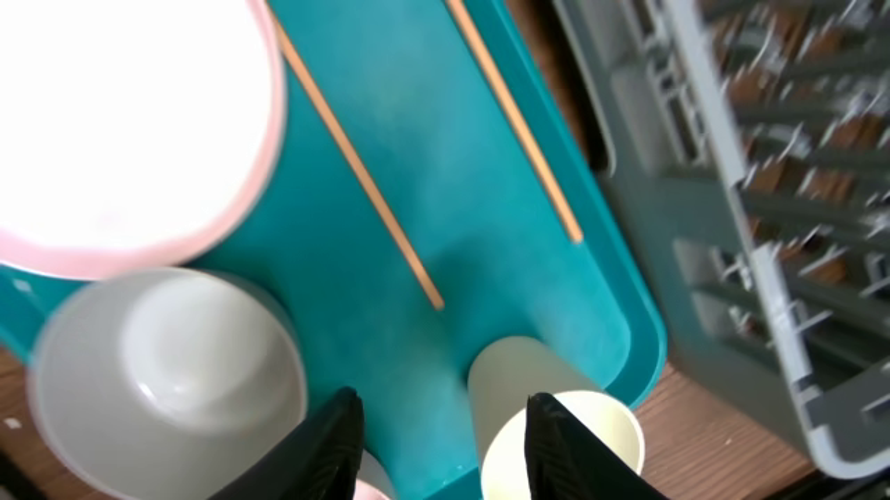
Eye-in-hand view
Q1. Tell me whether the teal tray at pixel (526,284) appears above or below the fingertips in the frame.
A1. Above

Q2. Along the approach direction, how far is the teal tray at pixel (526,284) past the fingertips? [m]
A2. 0.164 meters

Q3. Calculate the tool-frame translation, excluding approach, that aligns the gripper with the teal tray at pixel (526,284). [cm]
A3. Right by 4.8 centimeters / down by 6.5 centimeters

